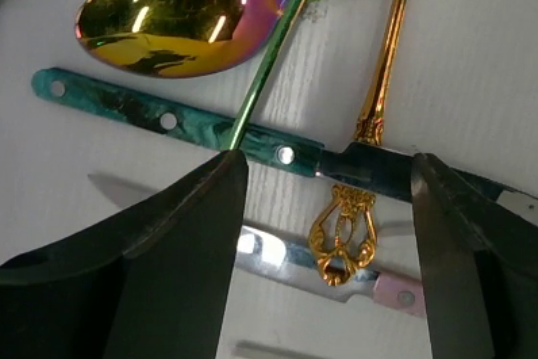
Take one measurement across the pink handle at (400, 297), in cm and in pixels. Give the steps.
Physical span ≈ 1.4 cm
Endpoints: (397, 310), (406, 277)
Apparent span = √((406 - 397)² + (310 - 277)²) = 34 px
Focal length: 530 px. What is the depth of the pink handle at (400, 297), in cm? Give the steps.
Distance from the camera = focal length × physical span / apparent span = 530 × 1.4 / 34 = 21.8 cm
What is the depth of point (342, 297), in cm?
20.6
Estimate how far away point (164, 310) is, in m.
0.088
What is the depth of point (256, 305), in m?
0.211
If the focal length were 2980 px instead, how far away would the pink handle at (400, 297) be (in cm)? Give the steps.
Distance from the camera = focal length × physical span / apparent span = 2980 × 1.4 / 34 = 122.7 cm
